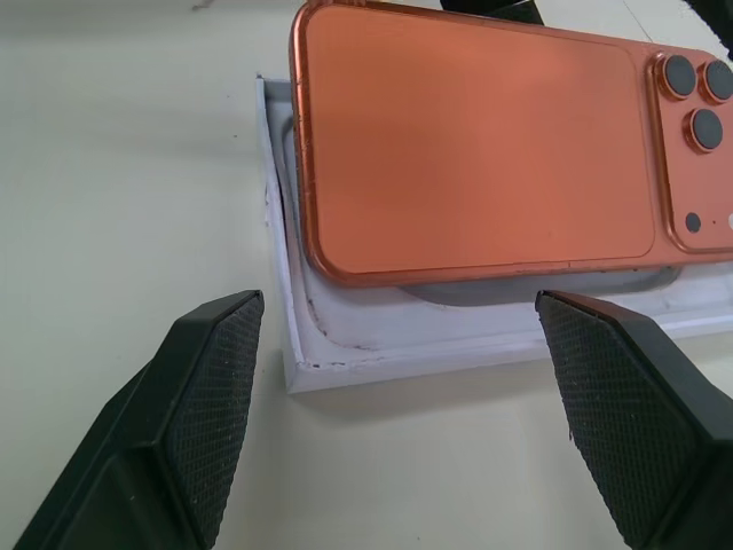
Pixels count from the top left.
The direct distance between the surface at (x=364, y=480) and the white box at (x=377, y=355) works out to 3.2 cm.
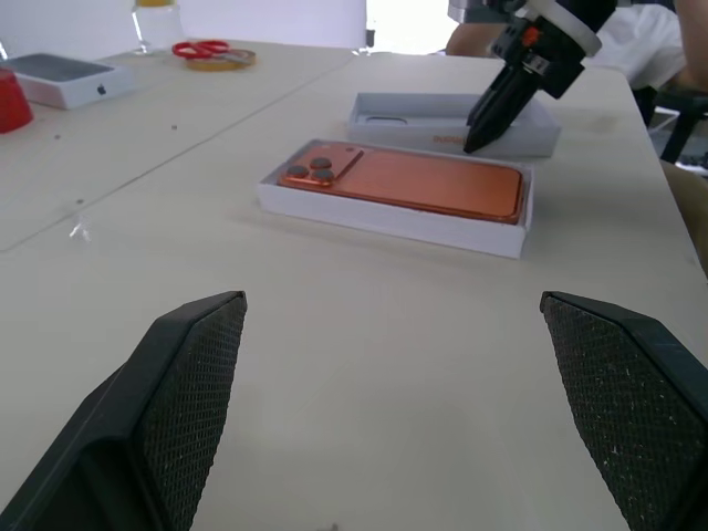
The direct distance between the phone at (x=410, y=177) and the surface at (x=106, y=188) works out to 23.3 cm.
